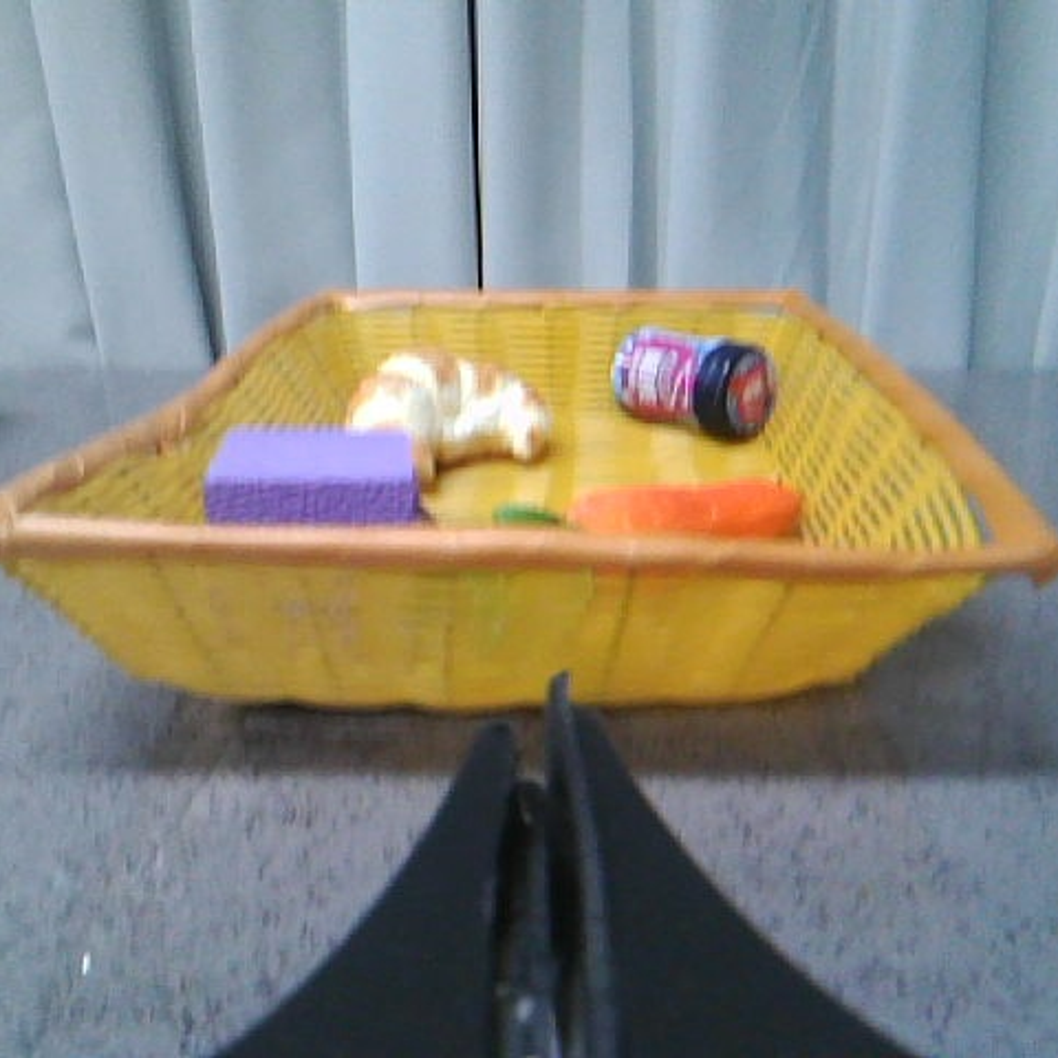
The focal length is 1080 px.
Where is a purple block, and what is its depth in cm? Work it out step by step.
Pixel: (311, 472)
Edge pixels: (206, 474), (420, 477)
Apparent size = √((420 - 206)² + (477 - 474)²) = 214 px
Physical size ≈ 6.2 cm
Distance = focal length × physical size / apparent size = 1080 × 6.2 / 214 = 31.3 cm
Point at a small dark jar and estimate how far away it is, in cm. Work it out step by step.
Pixel: (693, 380)
Edge pixels: (614, 364), (773, 400)
Apparent size = √((773 - 614)² + (400 - 364)²) = 163 px
Physical size ≈ 8.8 cm
Distance = focal length × physical size / apparent size = 1080 × 8.8 / 163 = 58.3 cm
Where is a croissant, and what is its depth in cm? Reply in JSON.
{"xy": [450, 406], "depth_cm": 52.6}
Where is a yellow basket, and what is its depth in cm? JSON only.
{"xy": [483, 607], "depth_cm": 28.1}
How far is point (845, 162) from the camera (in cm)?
71.8
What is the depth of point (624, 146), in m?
0.721
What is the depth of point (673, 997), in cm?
6.6
